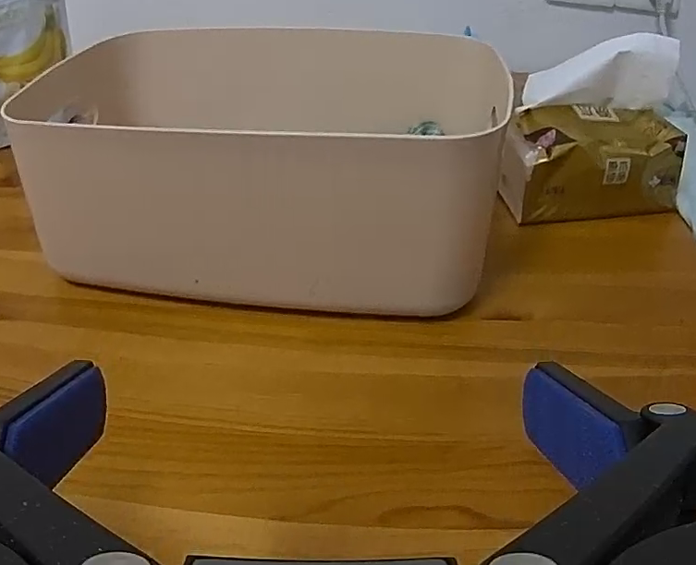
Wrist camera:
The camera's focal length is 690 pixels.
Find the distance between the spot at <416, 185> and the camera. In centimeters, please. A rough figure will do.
about 33 cm

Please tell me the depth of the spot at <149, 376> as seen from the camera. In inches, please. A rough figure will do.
about 14 in

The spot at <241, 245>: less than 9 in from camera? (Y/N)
N

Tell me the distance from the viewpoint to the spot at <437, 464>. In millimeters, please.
about 310 mm

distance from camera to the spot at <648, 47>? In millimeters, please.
about 455 mm

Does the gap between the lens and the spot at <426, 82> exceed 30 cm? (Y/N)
Y

